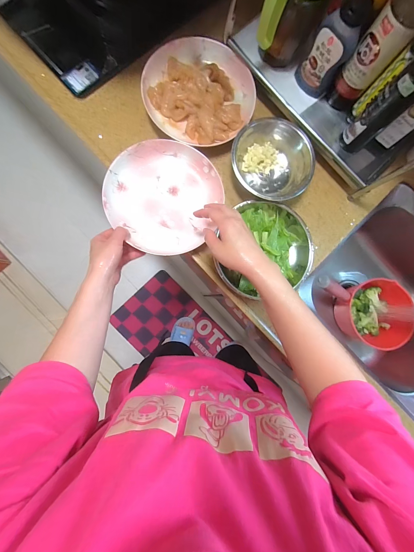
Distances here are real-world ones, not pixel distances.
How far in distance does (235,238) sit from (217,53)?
0.409 m

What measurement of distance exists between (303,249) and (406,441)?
1.133 feet

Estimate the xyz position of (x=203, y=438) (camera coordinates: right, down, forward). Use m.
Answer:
(-0.003, 0.144, 0.223)

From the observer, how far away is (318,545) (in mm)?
150

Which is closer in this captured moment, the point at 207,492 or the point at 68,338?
the point at 207,492

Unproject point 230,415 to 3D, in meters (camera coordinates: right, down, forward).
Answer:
(0.024, 0.143, 0.258)

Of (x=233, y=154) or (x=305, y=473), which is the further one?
(x=233, y=154)

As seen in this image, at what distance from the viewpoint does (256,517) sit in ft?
0.551

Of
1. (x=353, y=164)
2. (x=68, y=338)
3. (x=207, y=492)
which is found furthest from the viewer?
(x=353, y=164)

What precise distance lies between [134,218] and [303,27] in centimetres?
42.4

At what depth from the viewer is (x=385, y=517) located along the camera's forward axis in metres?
0.170

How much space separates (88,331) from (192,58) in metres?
0.538

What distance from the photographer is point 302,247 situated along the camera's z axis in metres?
0.502

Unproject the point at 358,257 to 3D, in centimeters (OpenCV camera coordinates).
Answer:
(44.8, -5.3, 74.0)

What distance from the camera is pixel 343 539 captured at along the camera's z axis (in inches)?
6.16

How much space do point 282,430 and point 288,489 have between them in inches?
2.36

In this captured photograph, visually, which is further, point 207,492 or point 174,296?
point 174,296

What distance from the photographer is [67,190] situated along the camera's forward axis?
1.367 metres

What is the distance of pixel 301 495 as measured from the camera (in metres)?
0.176

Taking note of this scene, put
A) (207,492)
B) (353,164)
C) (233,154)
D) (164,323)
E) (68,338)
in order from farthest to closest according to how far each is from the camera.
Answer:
(164,323), (353,164), (233,154), (68,338), (207,492)

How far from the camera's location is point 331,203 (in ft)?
1.703

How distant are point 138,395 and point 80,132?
0.465 m

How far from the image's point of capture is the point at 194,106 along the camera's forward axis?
0.469 metres
